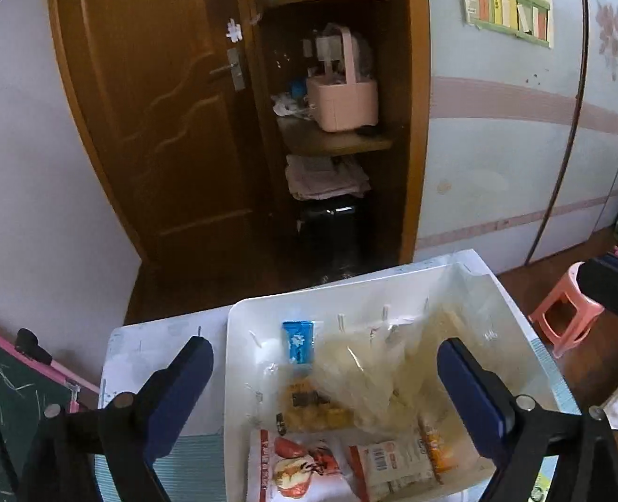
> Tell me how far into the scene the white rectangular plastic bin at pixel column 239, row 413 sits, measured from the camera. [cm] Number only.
25.0
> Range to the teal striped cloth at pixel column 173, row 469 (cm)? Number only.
24.9
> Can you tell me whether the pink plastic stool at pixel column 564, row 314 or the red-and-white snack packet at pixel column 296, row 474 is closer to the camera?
red-and-white snack packet
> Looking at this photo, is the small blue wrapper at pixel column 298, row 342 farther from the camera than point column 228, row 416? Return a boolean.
True
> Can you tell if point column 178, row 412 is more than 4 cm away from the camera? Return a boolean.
True
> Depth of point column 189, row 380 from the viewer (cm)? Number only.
9.0
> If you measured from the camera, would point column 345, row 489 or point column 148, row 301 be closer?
point column 345, row 489
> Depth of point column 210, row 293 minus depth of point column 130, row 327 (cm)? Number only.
92.1
